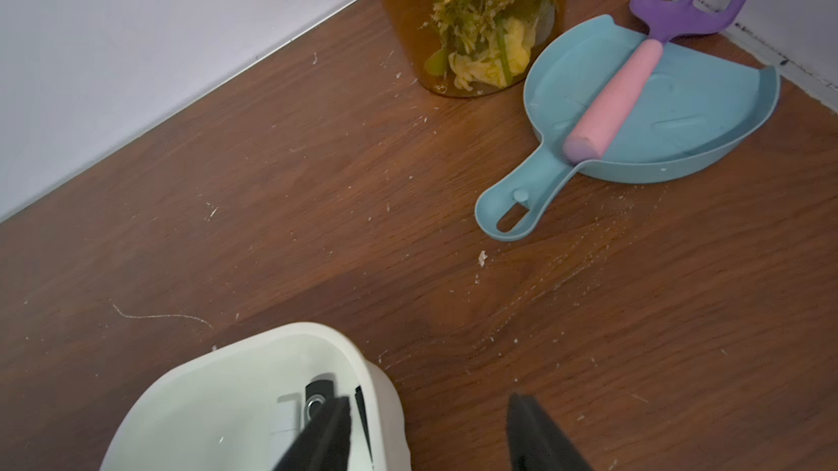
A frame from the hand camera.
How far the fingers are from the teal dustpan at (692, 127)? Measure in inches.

It's 10.0 in.

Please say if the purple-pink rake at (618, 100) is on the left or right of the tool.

My answer: right.

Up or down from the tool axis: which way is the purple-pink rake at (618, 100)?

Go up.

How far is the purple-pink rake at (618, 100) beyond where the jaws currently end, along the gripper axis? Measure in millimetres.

181 mm more.

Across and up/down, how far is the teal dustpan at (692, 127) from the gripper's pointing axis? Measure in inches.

Move the gripper 7.2 in right and 1.5 in up.

